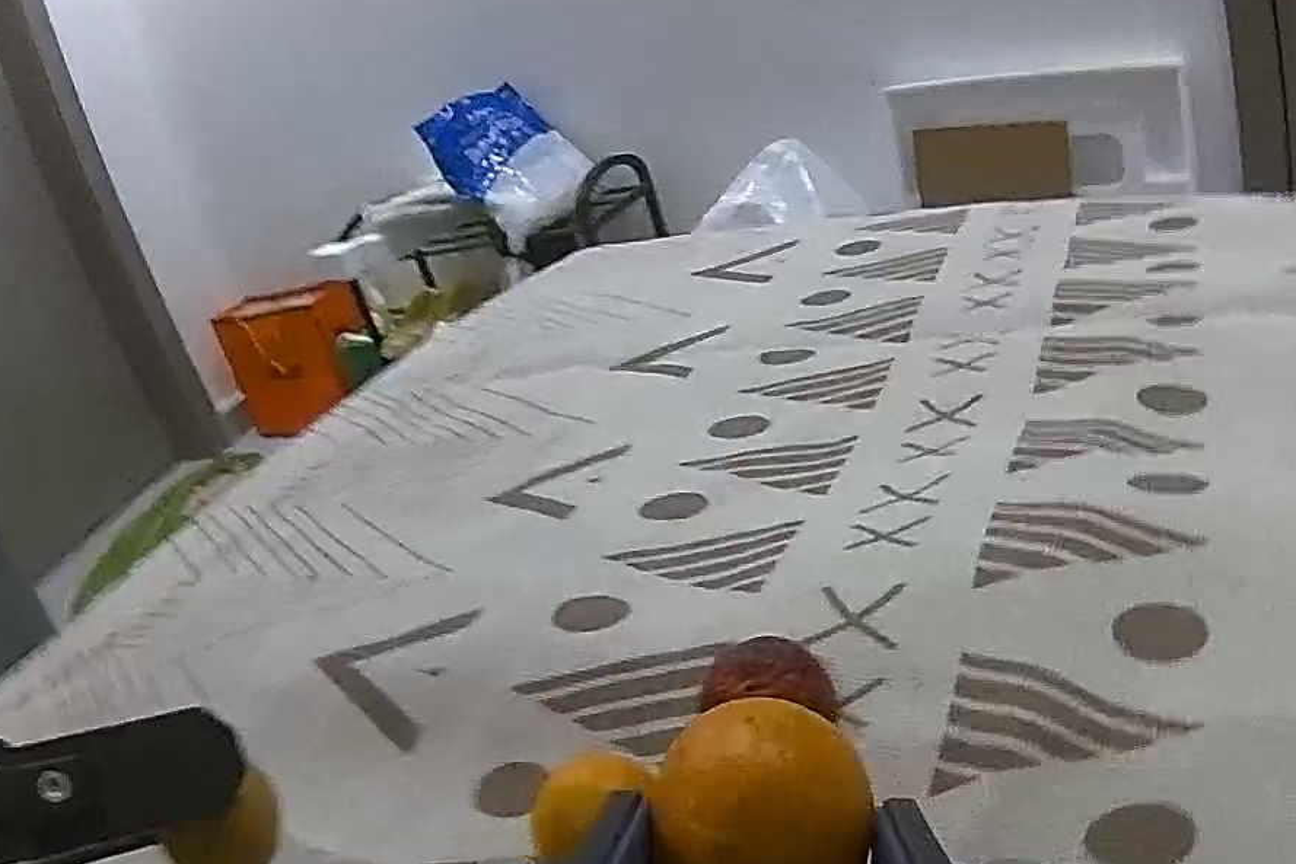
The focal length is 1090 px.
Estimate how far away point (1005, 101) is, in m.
1.50
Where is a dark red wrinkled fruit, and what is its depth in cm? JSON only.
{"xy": [766, 665], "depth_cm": 20.1}
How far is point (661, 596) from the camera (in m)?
0.25
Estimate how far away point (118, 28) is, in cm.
208.5
